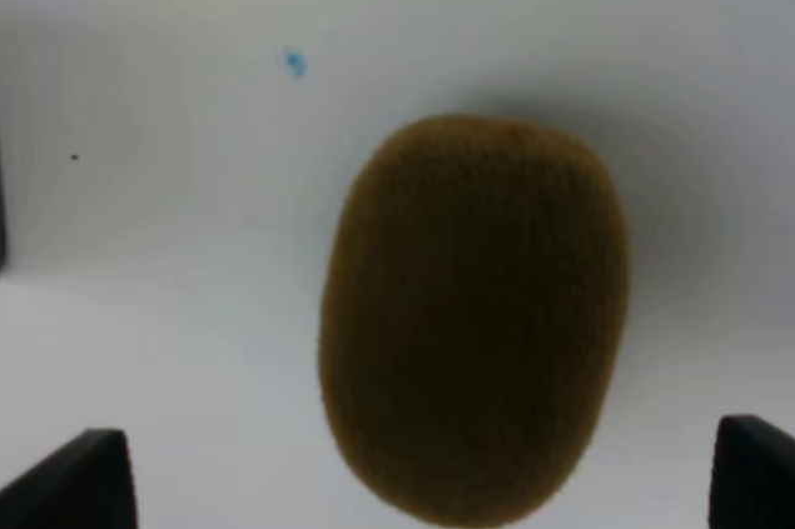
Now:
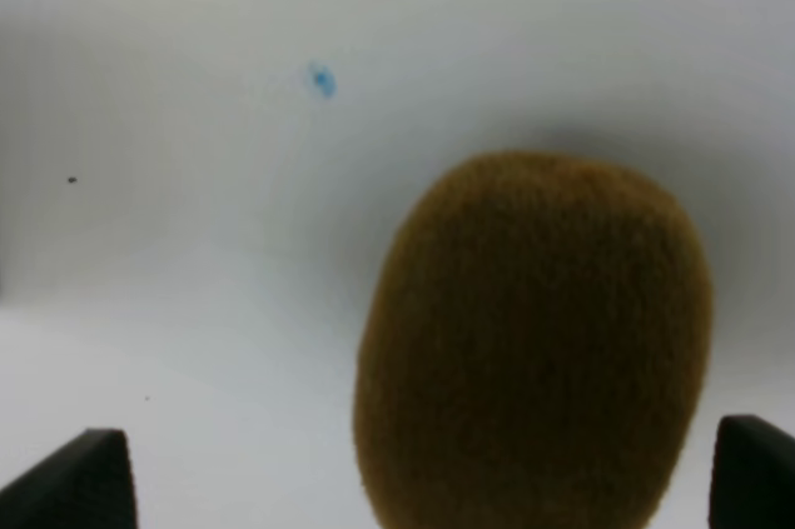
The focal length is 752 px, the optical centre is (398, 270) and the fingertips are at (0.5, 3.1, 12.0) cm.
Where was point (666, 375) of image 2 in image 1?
[577, 303]
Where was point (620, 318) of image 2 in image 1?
[533, 250]
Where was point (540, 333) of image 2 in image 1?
[467, 267]
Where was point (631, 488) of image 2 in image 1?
[556, 411]
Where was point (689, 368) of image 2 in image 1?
[603, 299]
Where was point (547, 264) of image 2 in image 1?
[473, 205]
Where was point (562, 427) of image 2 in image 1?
[490, 353]
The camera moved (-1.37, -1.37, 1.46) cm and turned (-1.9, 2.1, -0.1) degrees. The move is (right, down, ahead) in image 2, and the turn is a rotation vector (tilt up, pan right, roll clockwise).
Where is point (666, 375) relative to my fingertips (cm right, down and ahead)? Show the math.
Match in image 1: (577, 303)
Lens distortion: small
Without the rotation = (577, 303) rotated by (1.9, -2.1, 0.1) degrees = (548, 278)
Disparity in x = 548 − 666 = -118 px
Pixels from centre = 548 − 398 = 150 px
Depth = (focal length × move right − pixels from centre × move ahead) ÷ disparity = (752 × (-1.37) − 150 × 1.46) ÷ (-118) = (-1030.24 − 219) ÷ (-118) = -1249.24 ÷ (-118) = 10.6 cm
Right of the camera = (x − centre x) × depth ÷ focal length = (666 − 398) × 10.6 ÷ 752 = 3.8 cm
Down from the camera = (y − centre y) × depth ÷ focal length = (375 − 270) × 10.6 ÷ 752 = 1.5 cm
Offset = (right, down, depth) − fingertips = (3.8, 1.5, 10.6) − (0.5, 3.1, 12.0) = (3.3, -1.6, -1.4) cm
Between the fingers? no
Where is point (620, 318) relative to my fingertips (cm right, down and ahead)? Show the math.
Match in image 1: (533, 250)
Lens distortion: small
Without the rotation = (533, 250) rotated by (1.9, -2.1, 0.1) degrees = (505, 225)
Disparity in x = 505 − 620 = -115 px
Pixels from centre = 505 − 398 = 107 px
Depth = (focal length × move right − pixels from centre × move ahead) ÷ disparity = (752 × (-1.37) − 107 × 1.46) ÷ (-115) = (-1030.24 − 156.22) ÷ (-115) = -1186.46 ÷ (-115) = 10.3 cm
Right of the camera = (x − centre x) × depth ÷ focal length = (620 − 398) × 10.3 ÷ 752 = 3.0 cm
Down from the camera = (y − centre y) × depth ÷ focal length = (318 − 270) × 10.3 ÷ 752 = 0.7 cm
Offset = (right, down, depth) − fingertips = (3.0, 0.7, 10.3) − (0.5, 3.1, 12.0) = (2.5, -2.4, -1.7) cm
Between the fingers? no
